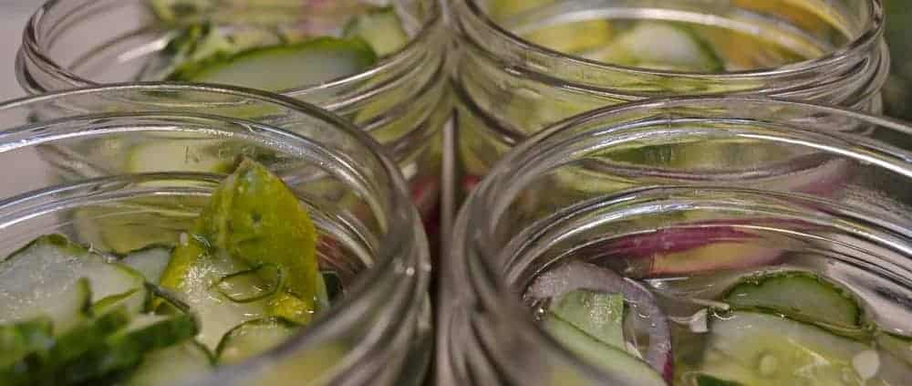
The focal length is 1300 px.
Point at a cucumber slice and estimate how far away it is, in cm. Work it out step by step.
Pixel: (283, 65)
Endpoints: (168, 78), (376, 56)
Apparent size = √((376 - 168)² + (78 - 56)²) = 209 px
True size ≈ 4.2 cm
Depth = focal length × true size / apparent size = 1300 × 4.2 / 209 = 26.1 cm
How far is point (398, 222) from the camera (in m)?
0.184
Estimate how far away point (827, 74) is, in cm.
23.4
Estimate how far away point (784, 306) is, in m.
0.211
